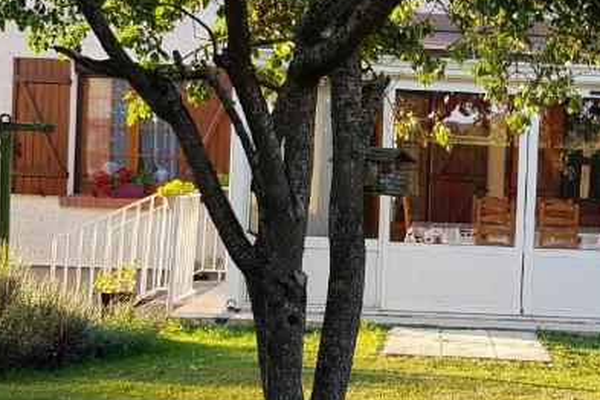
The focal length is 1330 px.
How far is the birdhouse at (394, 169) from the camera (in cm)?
652.3
